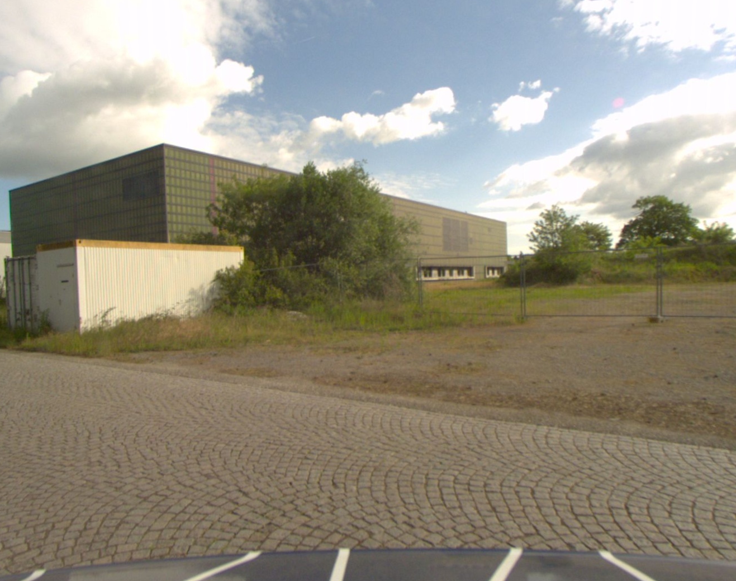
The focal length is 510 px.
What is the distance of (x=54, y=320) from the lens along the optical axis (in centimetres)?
1422

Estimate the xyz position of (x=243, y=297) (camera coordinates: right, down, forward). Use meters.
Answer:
(-4.45, 0.24, 17.69)

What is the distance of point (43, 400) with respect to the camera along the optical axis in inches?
285

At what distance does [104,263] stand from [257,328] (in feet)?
15.3

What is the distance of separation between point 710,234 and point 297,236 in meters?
67.5

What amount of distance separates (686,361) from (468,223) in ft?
216

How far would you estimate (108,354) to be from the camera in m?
11.1

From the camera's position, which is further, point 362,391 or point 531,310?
point 531,310

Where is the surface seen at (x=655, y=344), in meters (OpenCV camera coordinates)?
(5.91, 1.13, 10.85)

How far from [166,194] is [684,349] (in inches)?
1167

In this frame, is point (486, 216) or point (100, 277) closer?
point (100, 277)

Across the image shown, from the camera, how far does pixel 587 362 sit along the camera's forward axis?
9.16 metres

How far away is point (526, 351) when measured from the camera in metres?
10.7

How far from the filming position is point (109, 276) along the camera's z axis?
14.2m

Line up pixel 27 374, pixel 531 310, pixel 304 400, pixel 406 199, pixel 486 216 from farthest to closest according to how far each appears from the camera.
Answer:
pixel 486 216 → pixel 406 199 → pixel 531 310 → pixel 27 374 → pixel 304 400

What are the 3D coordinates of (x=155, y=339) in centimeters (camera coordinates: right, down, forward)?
(-530, 122, 1232)

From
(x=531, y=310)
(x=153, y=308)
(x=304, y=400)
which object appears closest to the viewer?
(x=304, y=400)

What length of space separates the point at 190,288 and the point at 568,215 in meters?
43.4

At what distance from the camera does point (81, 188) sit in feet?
122

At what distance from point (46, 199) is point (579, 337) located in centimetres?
4311

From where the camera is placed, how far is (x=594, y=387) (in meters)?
7.25

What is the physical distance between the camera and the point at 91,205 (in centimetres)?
3674

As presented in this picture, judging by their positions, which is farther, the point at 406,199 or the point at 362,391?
the point at 406,199
